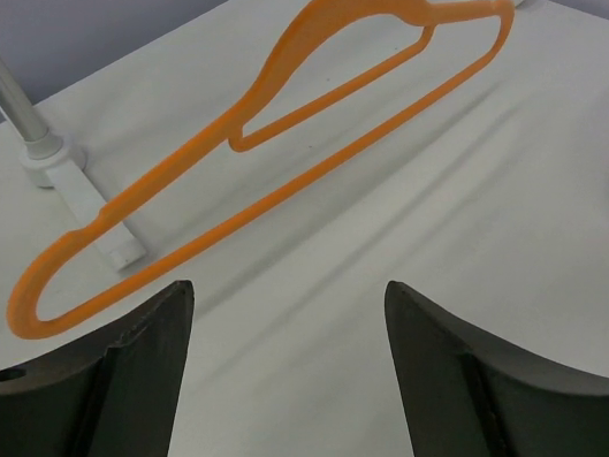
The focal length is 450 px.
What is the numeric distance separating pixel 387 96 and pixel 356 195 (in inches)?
5.45

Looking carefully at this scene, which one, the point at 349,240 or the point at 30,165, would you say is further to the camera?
the point at 30,165

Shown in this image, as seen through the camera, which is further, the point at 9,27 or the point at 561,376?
the point at 9,27

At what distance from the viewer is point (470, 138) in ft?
1.400

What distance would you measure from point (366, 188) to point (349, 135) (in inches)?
2.81

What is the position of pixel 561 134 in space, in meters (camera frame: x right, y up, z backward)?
(0.235, 0.086, -0.416)

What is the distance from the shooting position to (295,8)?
1.989 feet

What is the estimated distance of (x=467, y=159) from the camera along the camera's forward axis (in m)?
0.411

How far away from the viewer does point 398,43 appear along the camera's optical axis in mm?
530

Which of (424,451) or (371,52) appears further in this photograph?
(371,52)

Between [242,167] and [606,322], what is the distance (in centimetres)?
32.2

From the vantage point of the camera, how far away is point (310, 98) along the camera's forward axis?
1.603 feet

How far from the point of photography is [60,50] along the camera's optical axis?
0.576 meters

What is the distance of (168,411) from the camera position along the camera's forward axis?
11.6cm

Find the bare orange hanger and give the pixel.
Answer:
(318,28)

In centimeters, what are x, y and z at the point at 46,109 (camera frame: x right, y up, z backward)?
(-31.4, 14.4, -53.9)

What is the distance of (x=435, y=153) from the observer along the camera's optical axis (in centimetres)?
42.0

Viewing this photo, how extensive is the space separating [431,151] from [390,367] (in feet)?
0.691
